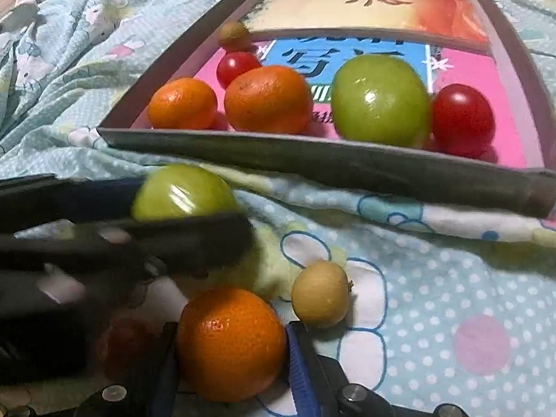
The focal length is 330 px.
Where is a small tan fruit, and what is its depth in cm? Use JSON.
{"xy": [320, 293], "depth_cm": 10.5}
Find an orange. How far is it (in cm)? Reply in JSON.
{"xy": [232, 342], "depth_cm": 9.7}
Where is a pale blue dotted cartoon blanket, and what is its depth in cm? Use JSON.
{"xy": [479, 299], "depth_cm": 9.0}
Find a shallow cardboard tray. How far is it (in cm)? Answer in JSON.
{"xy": [346, 163], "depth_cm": 10.8}
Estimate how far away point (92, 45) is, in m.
0.357
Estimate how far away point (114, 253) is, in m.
0.070
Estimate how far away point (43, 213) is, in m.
0.119
